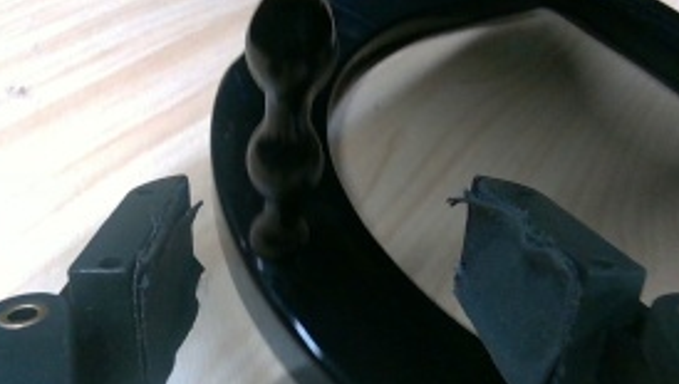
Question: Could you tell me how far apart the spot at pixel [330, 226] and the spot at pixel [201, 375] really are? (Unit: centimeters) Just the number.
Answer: 5.2

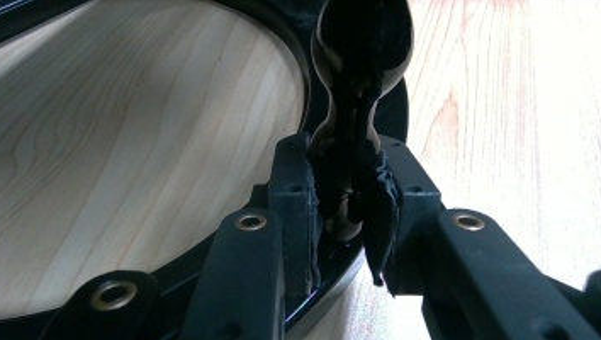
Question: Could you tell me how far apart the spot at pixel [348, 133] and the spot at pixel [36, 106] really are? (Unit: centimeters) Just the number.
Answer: 15.1

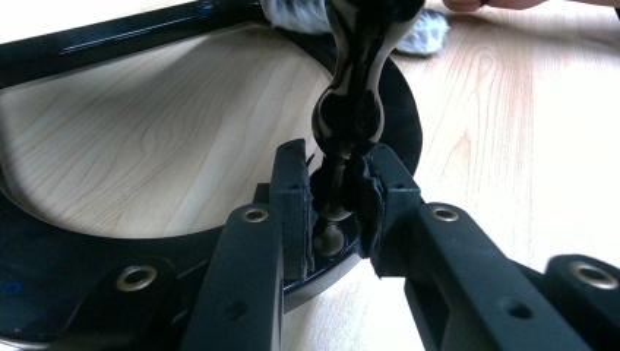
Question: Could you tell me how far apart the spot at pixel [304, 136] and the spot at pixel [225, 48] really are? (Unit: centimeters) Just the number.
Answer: 10.5

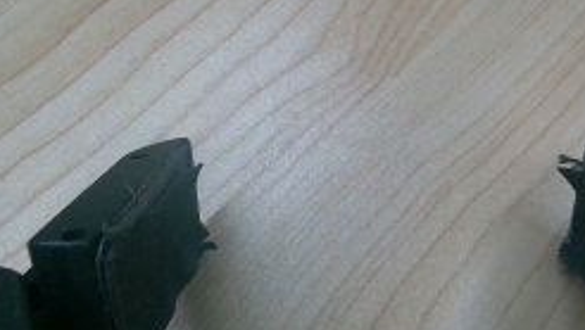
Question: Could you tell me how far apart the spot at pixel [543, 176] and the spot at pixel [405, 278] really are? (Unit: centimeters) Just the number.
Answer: 3.7

